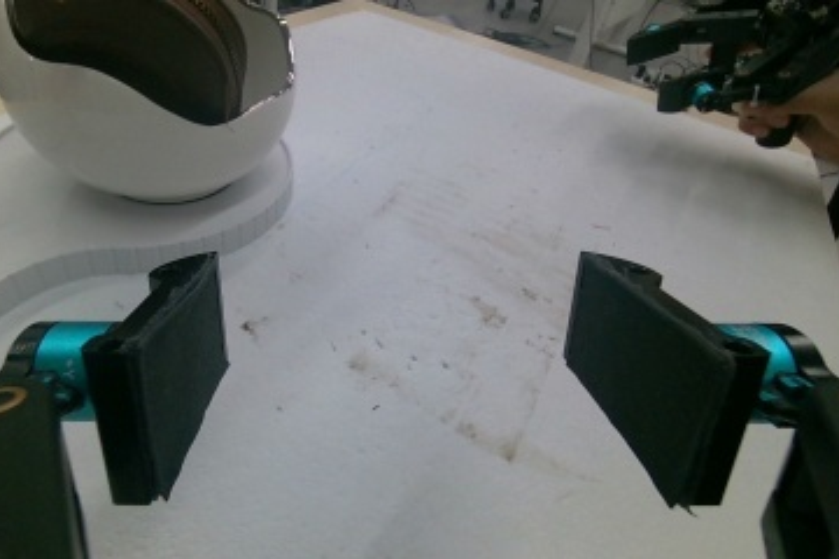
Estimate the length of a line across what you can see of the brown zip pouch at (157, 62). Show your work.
Actual size ≈ 7.4 cm
Edges: (50, 62), (245, 62)
Size in the image = 245 − 50 = 195 px
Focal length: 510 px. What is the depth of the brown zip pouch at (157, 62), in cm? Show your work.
Distance = focal length × actual size ÷ size in the image = 510 × 7.4 ÷ 195 = 19.4 cm
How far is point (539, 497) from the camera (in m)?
0.18
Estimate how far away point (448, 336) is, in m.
0.23
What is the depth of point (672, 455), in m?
0.08
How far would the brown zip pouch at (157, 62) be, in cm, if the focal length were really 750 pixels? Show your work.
Distance = focal length × actual size ÷ size in the image = 750 × 7.4 ÷ 195 = 28.5 cm
